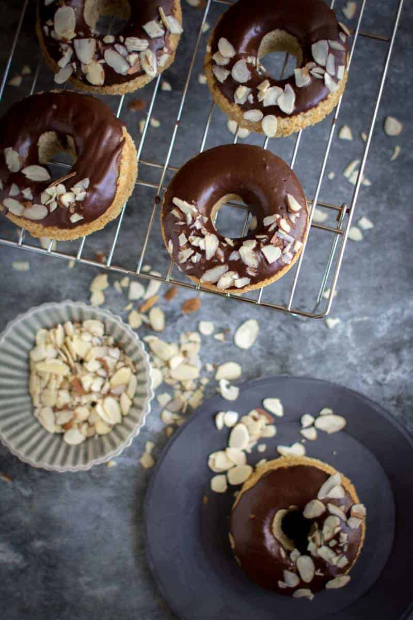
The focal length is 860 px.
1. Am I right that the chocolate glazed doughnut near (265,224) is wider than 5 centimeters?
yes
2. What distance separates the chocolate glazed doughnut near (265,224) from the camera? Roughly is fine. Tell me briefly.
About 46 centimeters.
